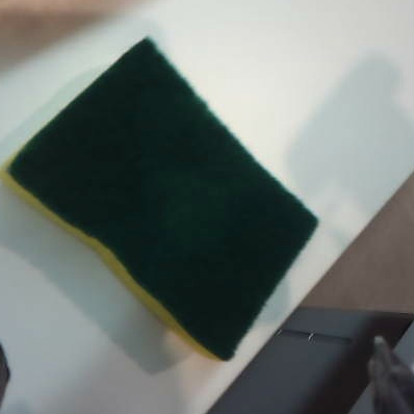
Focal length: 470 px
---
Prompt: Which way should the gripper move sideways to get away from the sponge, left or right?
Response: right

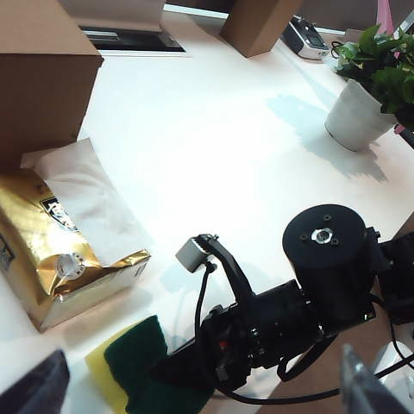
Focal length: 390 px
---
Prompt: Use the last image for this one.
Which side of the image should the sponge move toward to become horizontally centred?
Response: right

